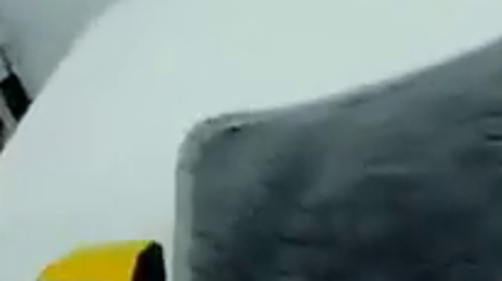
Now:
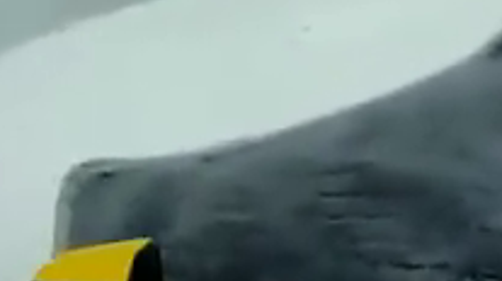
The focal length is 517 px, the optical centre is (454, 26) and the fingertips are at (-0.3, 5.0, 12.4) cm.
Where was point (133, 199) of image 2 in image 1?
[268, 157]
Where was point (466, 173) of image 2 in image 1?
out of view
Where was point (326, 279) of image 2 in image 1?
out of view
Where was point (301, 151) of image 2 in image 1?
[459, 89]
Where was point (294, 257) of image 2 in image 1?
[464, 216]
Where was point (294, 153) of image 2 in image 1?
[451, 92]
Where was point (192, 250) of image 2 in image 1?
[343, 213]
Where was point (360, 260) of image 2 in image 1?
out of view
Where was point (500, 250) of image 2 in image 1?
out of view
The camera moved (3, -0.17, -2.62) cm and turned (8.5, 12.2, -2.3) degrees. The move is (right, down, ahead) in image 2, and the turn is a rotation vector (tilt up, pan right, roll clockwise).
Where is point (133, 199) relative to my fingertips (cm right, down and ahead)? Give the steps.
Match in image 1: (268, 157)
Lens distortion: too large to triangulate
Estimated depth ~ 20.8 cm
Right of the camera ~ -15.9 cm
Down from the camera ~ 8.5 cm
From the fingertips = (right, down, depth) - fingertips = (-15.9, 8.5, 20.8) - (-0.3, 5.0, 12.4) = (-15.6, 3.5, 8.4) cm
Between the fingers? no
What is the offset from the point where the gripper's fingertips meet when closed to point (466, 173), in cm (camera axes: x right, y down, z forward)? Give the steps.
Match in image 1: out of view, so can't triangulate
Estimated depth ~ 23.6 cm
Right of the camera ~ 0.6 cm
Down from the camera ~ 6.9 cm
From the fingertips = (right, down, depth) - fingertips = (0.6, 6.9, 23.6) - (-0.3, 5.0, 12.4) = (0.9, 1.9, 11.2) cm
Between the fingers? no
